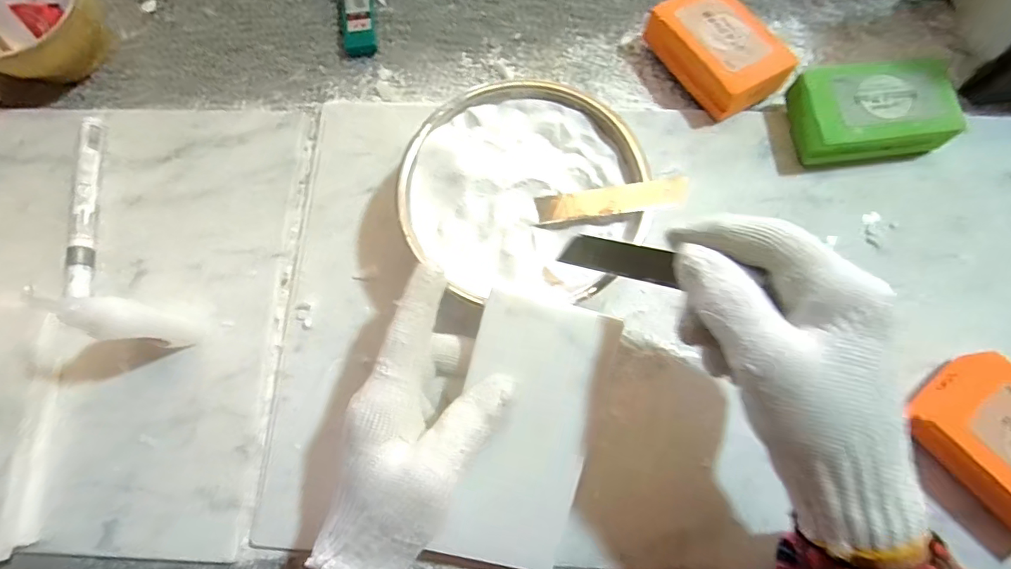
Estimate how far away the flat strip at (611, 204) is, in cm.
30.4
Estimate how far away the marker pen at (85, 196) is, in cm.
35.1
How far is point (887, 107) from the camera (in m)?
0.328
